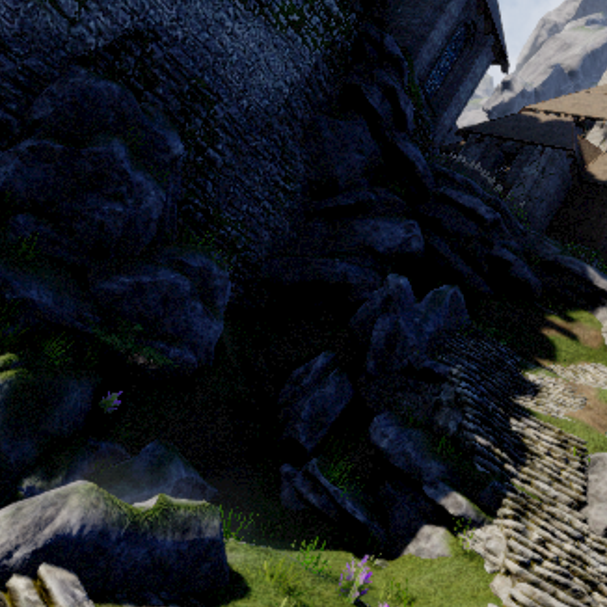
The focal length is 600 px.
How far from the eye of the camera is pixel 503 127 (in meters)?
37.6

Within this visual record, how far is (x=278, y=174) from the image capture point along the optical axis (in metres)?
23.7

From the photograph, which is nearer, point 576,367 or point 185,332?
point 185,332

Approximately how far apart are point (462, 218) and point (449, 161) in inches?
234

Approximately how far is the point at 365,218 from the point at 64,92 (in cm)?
1340

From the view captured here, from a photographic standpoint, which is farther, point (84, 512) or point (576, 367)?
point (576, 367)

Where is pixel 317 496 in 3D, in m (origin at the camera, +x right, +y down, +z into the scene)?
(0.30, 4.68, 14.17)

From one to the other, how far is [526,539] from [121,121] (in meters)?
14.0

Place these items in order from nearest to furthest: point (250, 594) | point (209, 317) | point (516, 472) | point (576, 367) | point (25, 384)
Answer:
point (250, 594) < point (25, 384) < point (516, 472) < point (209, 317) < point (576, 367)

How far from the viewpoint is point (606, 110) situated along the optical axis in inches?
1630

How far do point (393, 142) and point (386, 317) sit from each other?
914 cm

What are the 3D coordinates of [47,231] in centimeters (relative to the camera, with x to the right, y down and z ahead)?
(-618, -169, 1400)

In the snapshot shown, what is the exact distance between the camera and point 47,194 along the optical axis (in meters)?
14.5

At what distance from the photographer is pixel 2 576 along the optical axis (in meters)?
5.94

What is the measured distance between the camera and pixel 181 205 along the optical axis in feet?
66.7

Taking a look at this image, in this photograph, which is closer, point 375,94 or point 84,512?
point 84,512

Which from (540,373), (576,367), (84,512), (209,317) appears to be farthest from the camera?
(576,367)

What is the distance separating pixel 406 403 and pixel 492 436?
11.1ft

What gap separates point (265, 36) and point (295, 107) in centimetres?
283

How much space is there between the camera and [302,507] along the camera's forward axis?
14.9 meters

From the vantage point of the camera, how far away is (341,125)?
2491 cm

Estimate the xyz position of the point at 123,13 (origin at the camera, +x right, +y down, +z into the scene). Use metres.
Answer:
(-5.35, -8.46, 17.78)

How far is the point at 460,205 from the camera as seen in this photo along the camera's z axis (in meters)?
26.7
